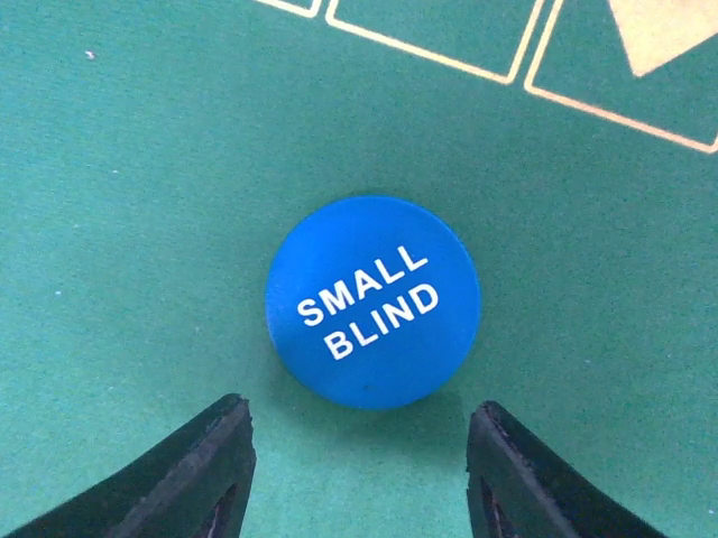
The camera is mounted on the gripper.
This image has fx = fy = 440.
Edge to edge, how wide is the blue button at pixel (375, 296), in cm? 4.7 centimeters
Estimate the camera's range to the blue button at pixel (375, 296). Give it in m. 0.097 meters
